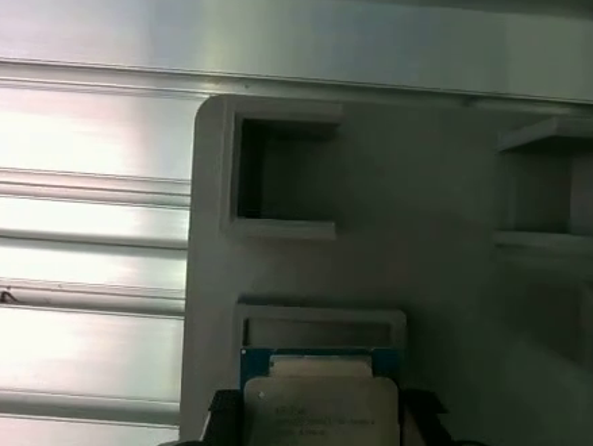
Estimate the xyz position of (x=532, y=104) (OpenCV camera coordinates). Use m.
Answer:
(0.087, -0.044, 0.196)

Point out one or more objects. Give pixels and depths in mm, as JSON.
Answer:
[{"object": "grey plastic tray", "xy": [438, 184], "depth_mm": 189}, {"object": "cpu", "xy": [320, 441], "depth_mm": 148}, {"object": "slatted aluminium table", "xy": [60, 35], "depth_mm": 190}]

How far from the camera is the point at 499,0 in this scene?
19.6cm

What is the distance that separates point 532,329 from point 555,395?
0.083 feet

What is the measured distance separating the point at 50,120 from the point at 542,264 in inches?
7.24

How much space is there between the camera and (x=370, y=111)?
7.39 inches

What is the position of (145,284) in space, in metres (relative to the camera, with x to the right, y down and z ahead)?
(-0.055, 0.022, 0.194)

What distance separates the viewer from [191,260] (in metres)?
0.19

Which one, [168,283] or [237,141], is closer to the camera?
[237,141]

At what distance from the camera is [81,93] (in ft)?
0.63

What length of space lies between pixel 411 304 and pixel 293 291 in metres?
0.04

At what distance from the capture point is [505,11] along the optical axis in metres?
0.20

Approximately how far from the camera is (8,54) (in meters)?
0.19

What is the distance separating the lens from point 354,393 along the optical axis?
0.489ft

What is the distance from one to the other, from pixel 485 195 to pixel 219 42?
11.0 centimetres

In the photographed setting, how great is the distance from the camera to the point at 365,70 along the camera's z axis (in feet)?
0.64

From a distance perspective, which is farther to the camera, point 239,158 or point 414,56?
point 414,56
